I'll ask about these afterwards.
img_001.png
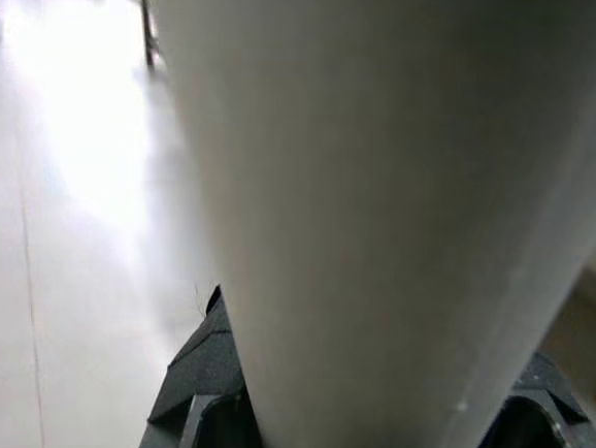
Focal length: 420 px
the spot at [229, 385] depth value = 6.8cm
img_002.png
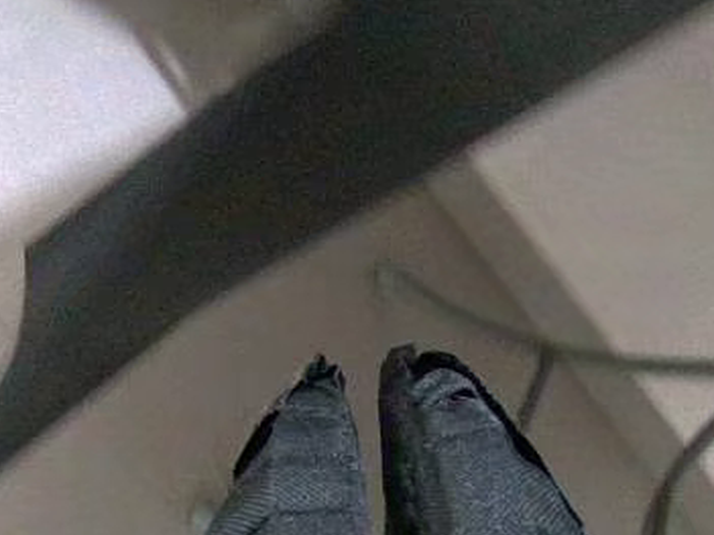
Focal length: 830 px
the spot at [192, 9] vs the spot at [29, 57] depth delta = 20.2cm
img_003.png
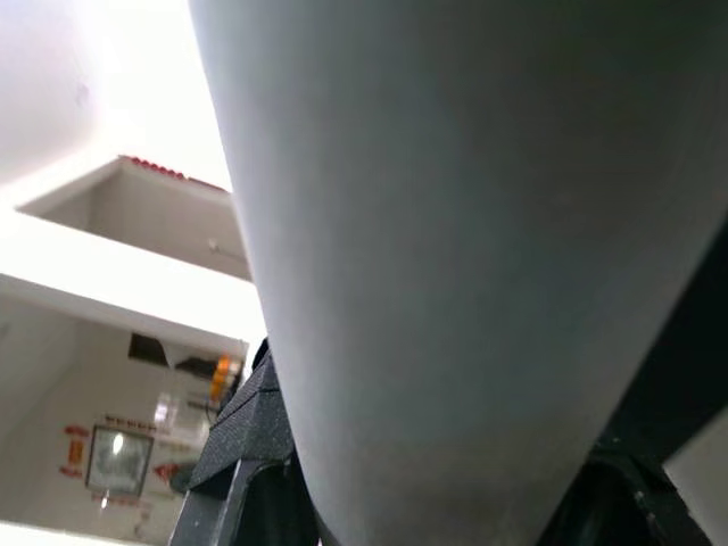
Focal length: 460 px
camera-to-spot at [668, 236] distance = 6.5cm
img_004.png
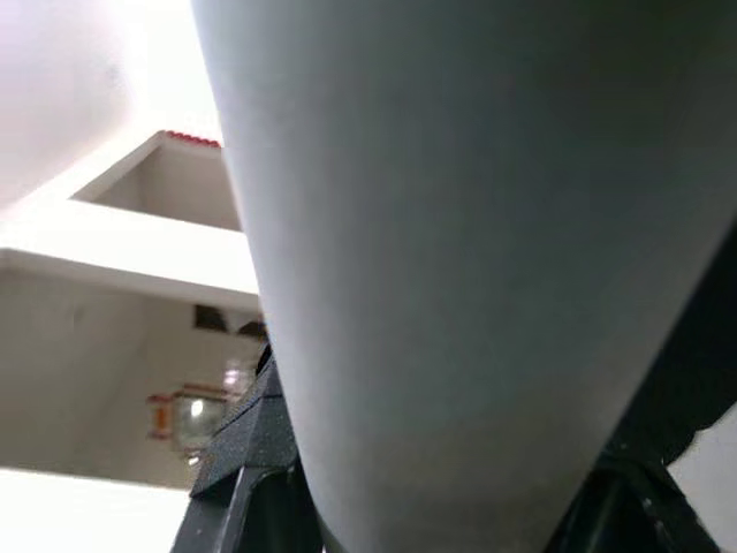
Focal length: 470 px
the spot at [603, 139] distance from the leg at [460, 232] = 2.7cm
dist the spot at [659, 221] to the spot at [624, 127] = 2.0cm
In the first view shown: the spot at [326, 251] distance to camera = 5.0cm
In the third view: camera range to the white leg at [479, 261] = 6.2cm
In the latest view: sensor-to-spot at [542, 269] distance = 8.5cm
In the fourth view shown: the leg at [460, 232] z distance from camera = 8.3cm
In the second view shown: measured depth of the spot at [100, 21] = 85.9cm
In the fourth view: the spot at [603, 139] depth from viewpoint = 7.6cm
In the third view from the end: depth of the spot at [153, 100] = 86.7cm
